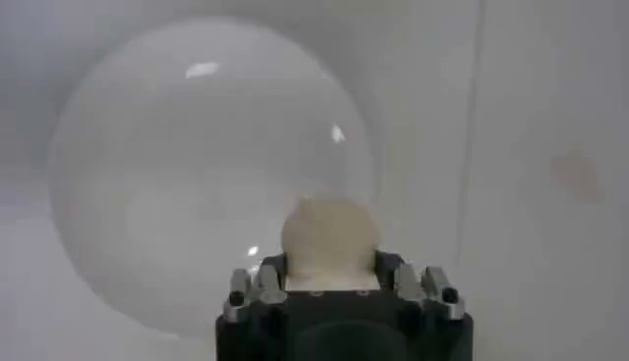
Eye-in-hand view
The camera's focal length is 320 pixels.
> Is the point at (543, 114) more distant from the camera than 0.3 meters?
yes
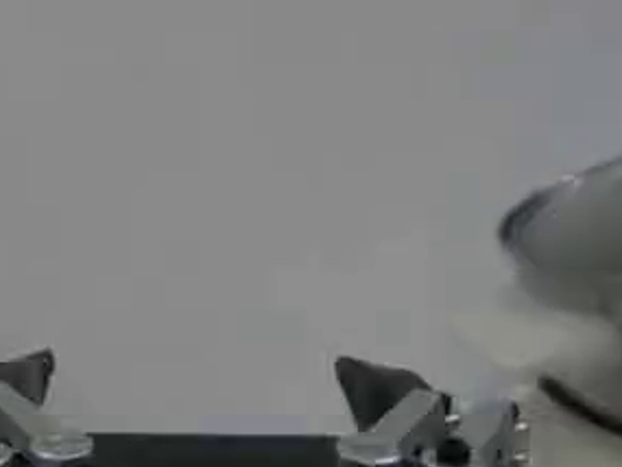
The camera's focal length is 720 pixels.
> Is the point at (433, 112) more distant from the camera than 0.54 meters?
yes
